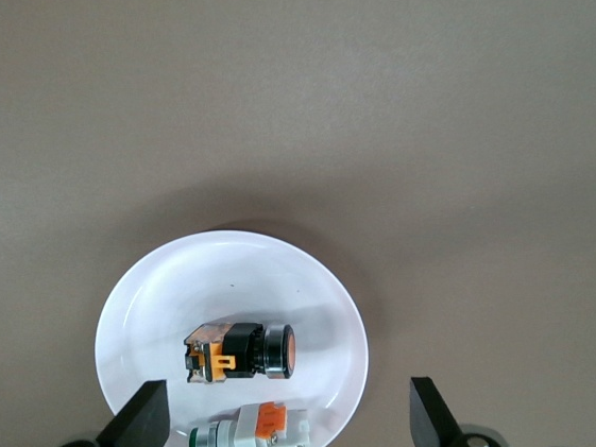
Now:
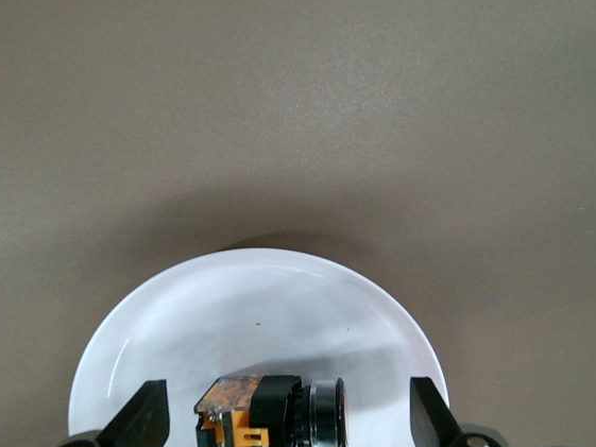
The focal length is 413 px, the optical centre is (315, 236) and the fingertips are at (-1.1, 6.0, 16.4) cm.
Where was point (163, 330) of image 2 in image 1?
[161, 290]
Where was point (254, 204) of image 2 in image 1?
[231, 197]
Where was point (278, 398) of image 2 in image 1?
[243, 336]
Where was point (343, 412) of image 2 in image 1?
[288, 347]
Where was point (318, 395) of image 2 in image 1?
[271, 335]
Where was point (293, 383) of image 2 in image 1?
[255, 328]
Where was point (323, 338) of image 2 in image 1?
[279, 297]
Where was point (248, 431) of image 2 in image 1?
[221, 357]
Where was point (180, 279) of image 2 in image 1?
[174, 251]
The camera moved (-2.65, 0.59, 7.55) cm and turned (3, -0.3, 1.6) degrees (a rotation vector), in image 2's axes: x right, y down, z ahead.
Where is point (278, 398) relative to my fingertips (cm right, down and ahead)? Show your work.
Same point in image 1: (243, 336)
Lens distortion: small
With the camera's turn undone = (243, 336) rotated by (-3, 0.3, -1.6) degrees = (247, 361)
Shift in y = 361 - 398 = -37 px
Pixels from centre = 361 - 236 = 125 px
Depth = (focal length * move down - pixels from centre * move ahead) / shift = (413 * 0.59 - 125 * 7.55) / (-37) = (243.67 - 943.75) / (-37) = -700.08 / (-37) = 18.9 cm
Right of the camera = (x - centre x) * depth / focal length = (278 - 315) * 18.9 / 413 = -1.7 cm
Down from the camera = (y - centre y) * depth / focal length = (398 - 236) * 18.9 / 413 = 7.4 cm
From the fingertips = (right, down, depth) - fingertips = (-1.7, 7.4, 18.9) - (-1.1, 6.0, 16.4) = (-0.6, 1.4, 2.5) cm
Would closing now pinch that exact spot? no
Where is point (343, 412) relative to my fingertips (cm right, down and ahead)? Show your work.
Same point in image 1: (288, 347)
Lens distortion: small
With the camera's turn undone = (288, 347) rotated by (-3, 0.3, -1.6) degrees = (293, 371)
Shift in x = 293 - 343 = -50 px
Pixels from centre = 293 - 315 = -22 px
Depth = (focal length * move right - pixels from centre * move ahead) / shift = (413 * (-2.65) - (-22) * 7.55) / (-50) = (-1094.45 - (-166.1)) / (-50) = -928.35 / (-50) = 18.6 cm
Right of the camera = (x - centre x) * depth / focal length = (343 - 315) * 18.6 / 413 = 1.3 cm
Down from the camera = (y - centre y) * depth / focal length = (412 - 236) * 18.6 / 413 = 7.9 cm
From the fingertips = (right, down, depth) - fingertips = (1.3, 7.9, 18.6) - (-1.1, 6.0, 16.4) = (2.4, 1.9, 2.2) cm
Would closing now pinch that exact spot? no
